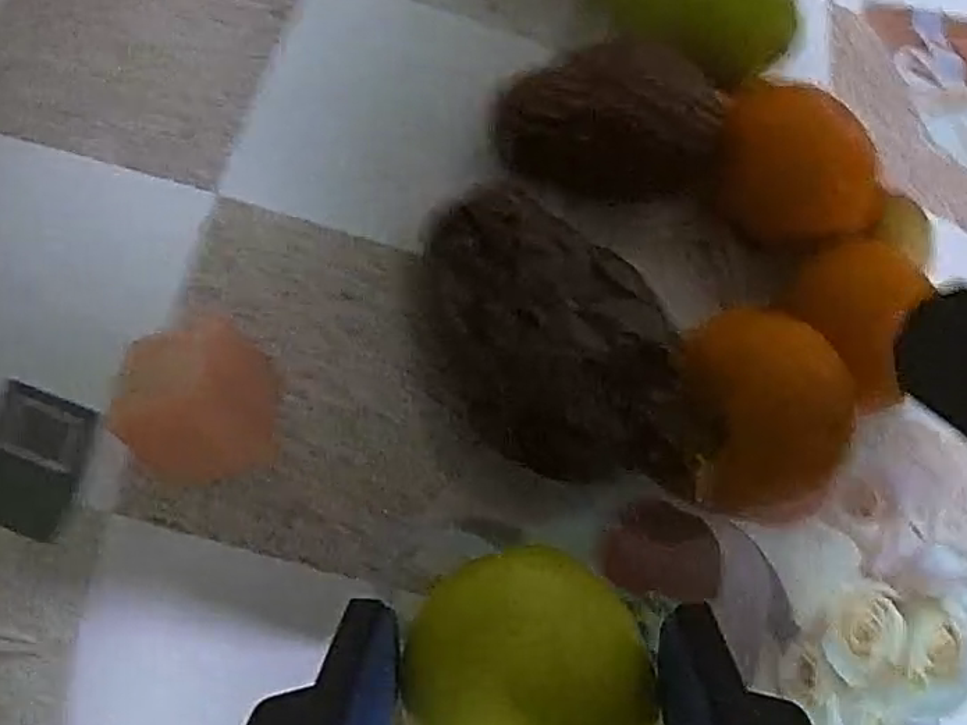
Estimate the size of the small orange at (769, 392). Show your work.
Real size ≈ 3.5 cm
Edge pixels: (760, 309), (783, 507)
Apparent size = √((783 − 760)² + (507 − 309)²) = 199 px
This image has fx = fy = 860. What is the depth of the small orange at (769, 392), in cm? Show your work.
Distance = focal length × real size ÷ apparent size = 860 × 3.5 ÷ 199 = 15.1 cm
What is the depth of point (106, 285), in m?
0.139
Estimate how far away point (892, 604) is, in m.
0.170
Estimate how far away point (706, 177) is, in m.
0.166
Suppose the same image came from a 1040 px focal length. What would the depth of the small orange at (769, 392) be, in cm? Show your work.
Distance = focal length × real size ÷ apparent size = 1040 × 3.5 ÷ 199 = 18.3 cm
